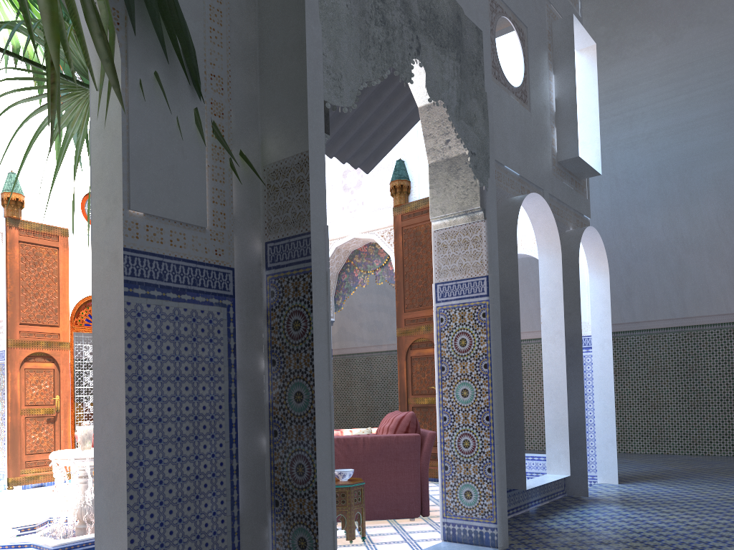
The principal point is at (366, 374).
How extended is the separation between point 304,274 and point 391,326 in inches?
267

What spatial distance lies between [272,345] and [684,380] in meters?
5.66

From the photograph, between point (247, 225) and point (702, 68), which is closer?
point (247, 225)

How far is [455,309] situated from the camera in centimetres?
288

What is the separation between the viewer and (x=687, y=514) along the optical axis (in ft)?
11.2

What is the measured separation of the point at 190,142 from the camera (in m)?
1.87

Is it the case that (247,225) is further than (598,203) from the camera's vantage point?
No

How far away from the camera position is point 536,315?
24.4 ft

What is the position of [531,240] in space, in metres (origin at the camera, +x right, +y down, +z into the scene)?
(1.33, -1.08, 5.07)

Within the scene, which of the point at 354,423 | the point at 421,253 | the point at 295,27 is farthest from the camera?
the point at 354,423

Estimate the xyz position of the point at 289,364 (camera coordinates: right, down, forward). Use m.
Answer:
(-0.25, -0.03, 2.02)

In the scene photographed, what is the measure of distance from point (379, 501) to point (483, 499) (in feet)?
3.76

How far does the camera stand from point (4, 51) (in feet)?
5.68

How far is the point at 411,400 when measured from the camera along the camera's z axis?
5675mm

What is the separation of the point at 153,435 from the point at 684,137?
6.66 metres

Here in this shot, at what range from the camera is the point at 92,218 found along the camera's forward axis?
5.29 ft

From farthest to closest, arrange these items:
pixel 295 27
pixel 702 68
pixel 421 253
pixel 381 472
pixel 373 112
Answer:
pixel 702 68 → pixel 421 253 → pixel 381 472 → pixel 373 112 → pixel 295 27

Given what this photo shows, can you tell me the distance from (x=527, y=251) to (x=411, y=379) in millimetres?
1501

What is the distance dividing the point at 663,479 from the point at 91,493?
403 cm

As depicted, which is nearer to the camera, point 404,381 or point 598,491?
point 598,491

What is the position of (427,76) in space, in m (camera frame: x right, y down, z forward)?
(0.23, -1.15, 2.43)

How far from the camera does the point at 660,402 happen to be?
6594 millimetres

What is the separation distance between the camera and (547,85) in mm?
4190
